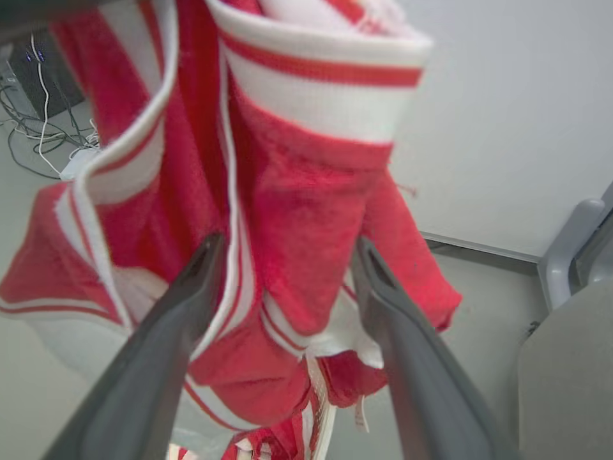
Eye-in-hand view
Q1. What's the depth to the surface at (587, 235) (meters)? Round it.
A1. That's 0.60 meters.

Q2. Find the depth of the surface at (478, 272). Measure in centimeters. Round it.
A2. Looks like 74 centimeters.

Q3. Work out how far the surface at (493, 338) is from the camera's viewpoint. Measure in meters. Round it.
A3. It's about 0.62 meters away.

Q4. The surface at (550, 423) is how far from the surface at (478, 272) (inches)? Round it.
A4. The distance is about 17 inches.

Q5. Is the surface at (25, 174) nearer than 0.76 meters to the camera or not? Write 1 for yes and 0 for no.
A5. 0

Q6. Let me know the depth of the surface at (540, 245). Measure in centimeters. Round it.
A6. The surface at (540, 245) sits about 65 centimeters away.

